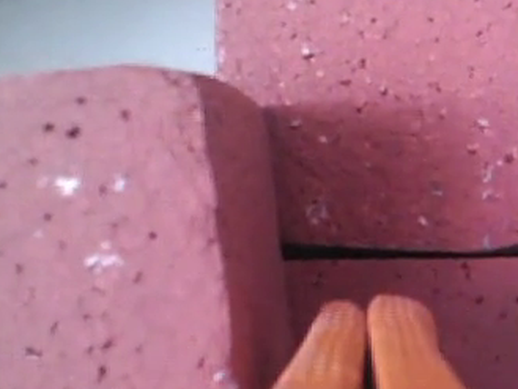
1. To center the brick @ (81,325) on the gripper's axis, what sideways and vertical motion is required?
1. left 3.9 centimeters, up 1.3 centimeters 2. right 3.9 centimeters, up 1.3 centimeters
1
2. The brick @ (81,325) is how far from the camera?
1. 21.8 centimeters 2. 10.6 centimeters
2
